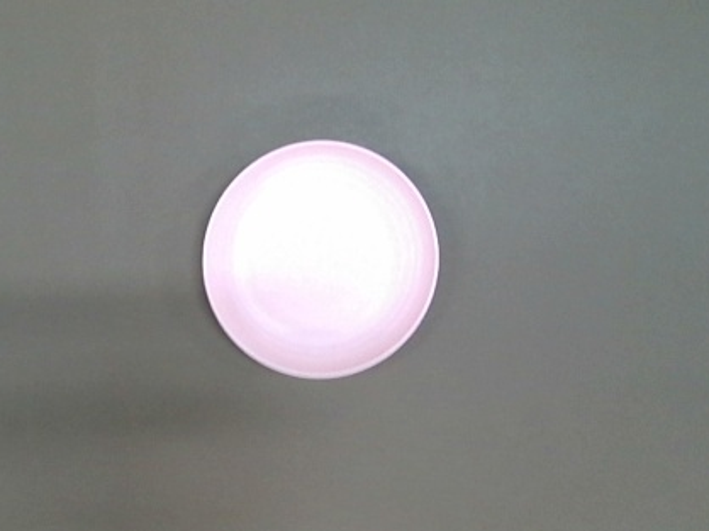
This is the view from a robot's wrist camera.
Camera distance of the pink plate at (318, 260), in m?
0.566
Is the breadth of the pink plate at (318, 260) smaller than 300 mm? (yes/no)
yes
